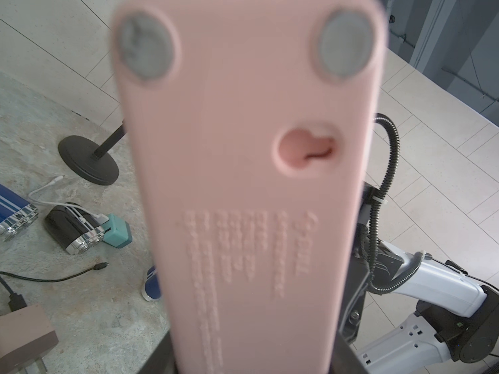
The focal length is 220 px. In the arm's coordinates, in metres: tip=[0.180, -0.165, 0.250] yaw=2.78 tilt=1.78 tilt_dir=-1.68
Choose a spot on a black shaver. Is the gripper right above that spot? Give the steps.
Black shaver: pixel (72, 226)
Where the gripper would land: below the image
Gap right in the image ≈ -0.138 m
Gap up in the image ≈ 0.215 m
Image right, in the arm's axes = (cos(yaw), sin(yaw)) = (cos(2.78), sin(2.78)) = (-0.935, 0.354)
Image up, in the arm's axes = (-sin(yaw), cos(yaw)) = (-0.354, -0.935)
Move = gap right × image right + gap up × image up = -0.138 × (-0.935, 0.354) + 0.215 × (-0.354, -0.935) = (0.053, -0.250) m
Goal = tip + move = (0.180, -0.165) + (0.053, -0.250) = (0.233, -0.415) m
Length of the move = √(0.053² + (-0.250)²) = 0.256 m
Lined up (within 0.02 m)? 0.256 ≥ 0.02, so no
